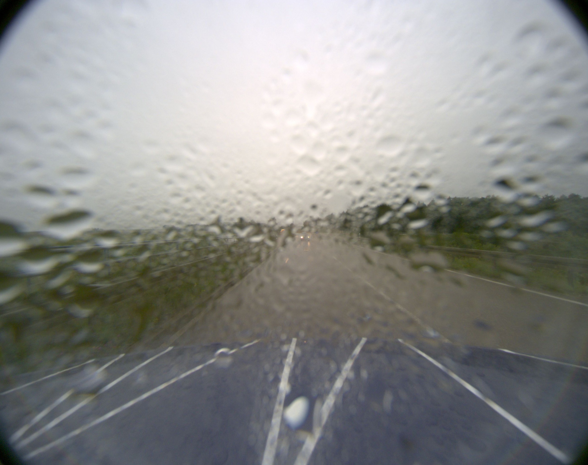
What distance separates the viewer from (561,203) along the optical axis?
77.4 metres

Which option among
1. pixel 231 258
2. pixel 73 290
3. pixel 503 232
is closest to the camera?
pixel 73 290

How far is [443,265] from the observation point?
8606mm

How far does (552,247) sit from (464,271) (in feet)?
26.8

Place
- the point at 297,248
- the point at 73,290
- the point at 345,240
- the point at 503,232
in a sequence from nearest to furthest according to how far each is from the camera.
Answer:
the point at 73,290, the point at 297,248, the point at 345,240, the point at 503,232

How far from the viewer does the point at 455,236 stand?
7252 centimetres

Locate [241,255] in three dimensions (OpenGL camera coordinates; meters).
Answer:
(-2.61, -0.99, -10.00)

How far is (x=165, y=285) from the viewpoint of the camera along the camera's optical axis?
4368 mm

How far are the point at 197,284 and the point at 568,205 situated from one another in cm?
12487

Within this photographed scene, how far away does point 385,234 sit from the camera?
29.6 m

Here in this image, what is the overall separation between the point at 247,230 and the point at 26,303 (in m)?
66.7

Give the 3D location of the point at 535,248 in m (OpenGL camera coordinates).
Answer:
(77.08, -4.37, -66.15)

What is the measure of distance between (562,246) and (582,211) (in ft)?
367

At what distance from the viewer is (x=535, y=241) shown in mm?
68505

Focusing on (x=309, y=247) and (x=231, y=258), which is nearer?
(x=231, y=258)

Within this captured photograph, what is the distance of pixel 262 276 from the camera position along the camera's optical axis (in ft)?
26.1

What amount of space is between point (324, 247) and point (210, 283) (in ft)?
54.6

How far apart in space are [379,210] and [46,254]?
32.0 meters

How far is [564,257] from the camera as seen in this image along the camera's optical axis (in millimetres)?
10330

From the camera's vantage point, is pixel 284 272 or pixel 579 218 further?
pixel 579 218

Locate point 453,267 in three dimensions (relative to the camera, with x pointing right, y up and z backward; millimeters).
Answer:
(6495, -1341, -8490)

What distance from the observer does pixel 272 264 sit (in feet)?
35.9

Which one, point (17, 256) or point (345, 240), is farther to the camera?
point (345, 240)
